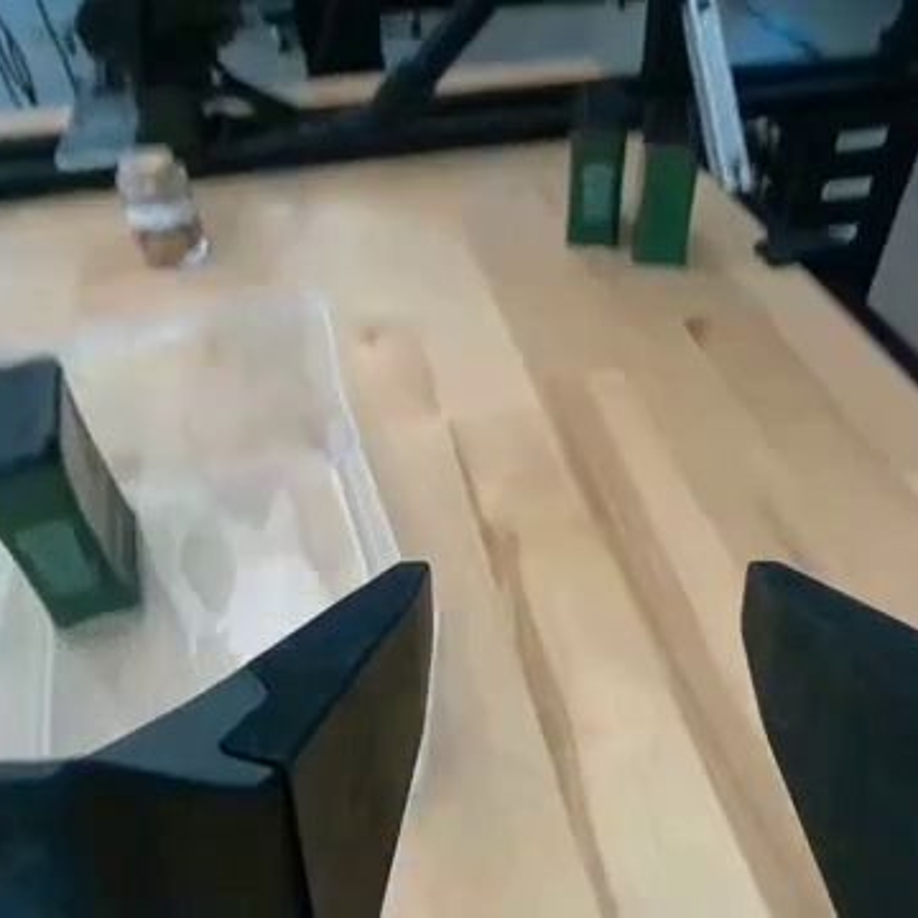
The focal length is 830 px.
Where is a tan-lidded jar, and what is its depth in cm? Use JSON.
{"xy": [154, 182], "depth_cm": 47.4}
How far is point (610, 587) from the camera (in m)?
0.32
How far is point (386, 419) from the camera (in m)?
0.40
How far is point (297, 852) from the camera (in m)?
0.06
